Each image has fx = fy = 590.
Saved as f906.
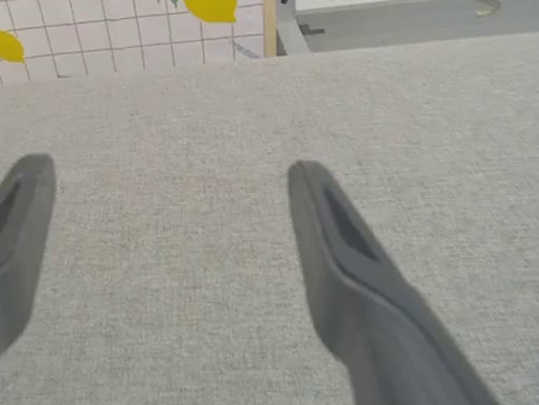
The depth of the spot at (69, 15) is 84.8 cm.
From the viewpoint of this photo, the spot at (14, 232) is 8.0 cm away.
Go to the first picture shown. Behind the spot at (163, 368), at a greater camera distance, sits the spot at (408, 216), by 6.2 cm.
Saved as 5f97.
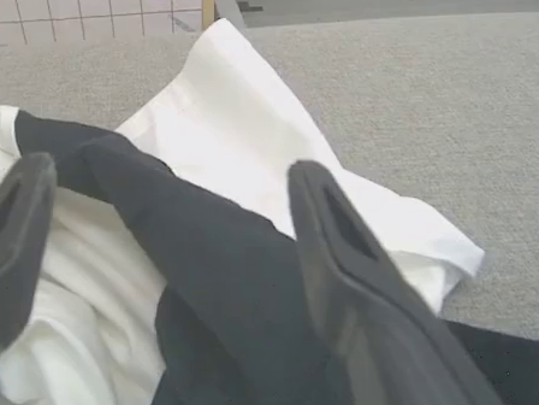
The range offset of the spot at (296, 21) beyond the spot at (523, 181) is 87.5 cm.
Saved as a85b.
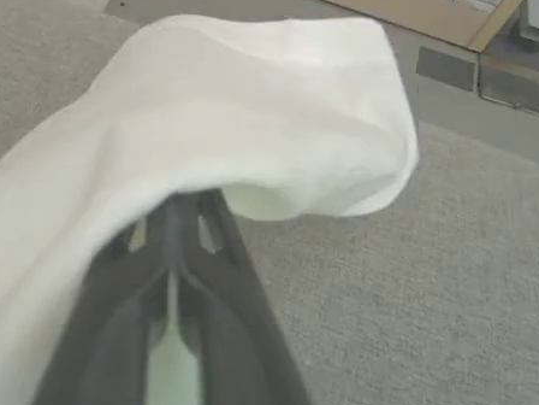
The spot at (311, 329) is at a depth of 20.6 cm.
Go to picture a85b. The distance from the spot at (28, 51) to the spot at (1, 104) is 3.2 cm.
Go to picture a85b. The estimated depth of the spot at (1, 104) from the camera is 21.7 cm.
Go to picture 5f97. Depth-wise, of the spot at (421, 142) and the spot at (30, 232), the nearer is the spot at (30, 232).
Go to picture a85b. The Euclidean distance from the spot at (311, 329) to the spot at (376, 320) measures 2.3 cm.
